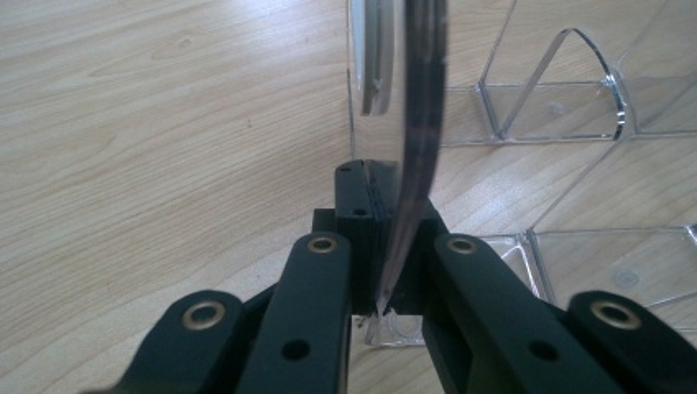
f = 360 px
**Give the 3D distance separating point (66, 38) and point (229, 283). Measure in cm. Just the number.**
22.3

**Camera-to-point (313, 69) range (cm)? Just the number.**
22.8

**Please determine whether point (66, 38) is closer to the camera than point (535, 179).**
nope

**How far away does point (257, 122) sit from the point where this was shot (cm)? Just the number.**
20.7

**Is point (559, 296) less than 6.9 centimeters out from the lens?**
nope

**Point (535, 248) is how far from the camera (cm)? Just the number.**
16.8

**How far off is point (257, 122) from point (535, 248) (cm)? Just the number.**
16.1

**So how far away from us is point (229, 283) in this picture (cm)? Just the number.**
16.1

